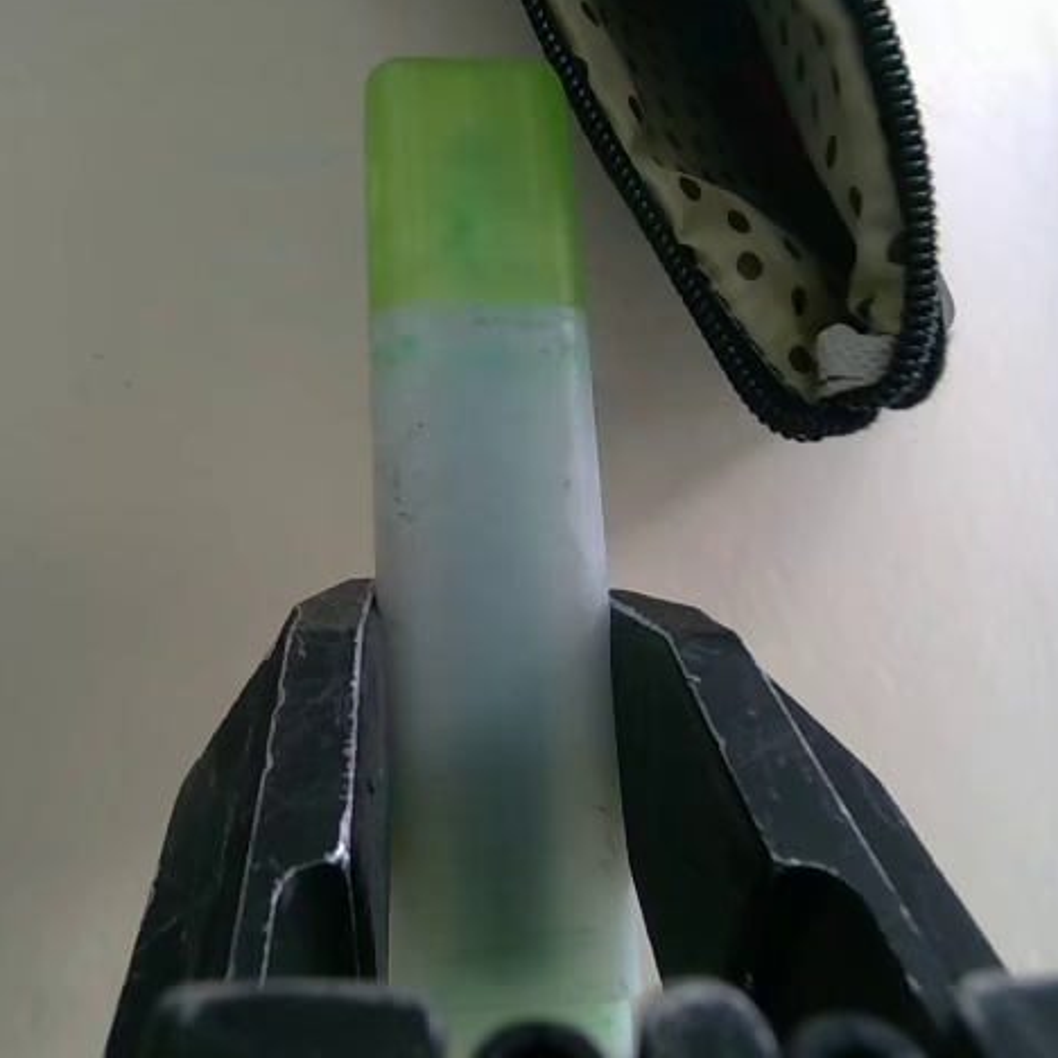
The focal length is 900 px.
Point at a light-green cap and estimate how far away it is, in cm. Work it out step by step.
Pixel: (473, 188)
Endpoints: (367, 187), (573, 180)
Span in the image = sqrt((573 - 367)^2 + (187 - 180)^2) = 206 px
True span ≈ 2.2 cm
Distance from the camera = focal length * true span / span in the image = 900 * 2.2 / 206 = 9.6 cm
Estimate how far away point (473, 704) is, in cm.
8.3
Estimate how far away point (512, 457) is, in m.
0.088
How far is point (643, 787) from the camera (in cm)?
7.6
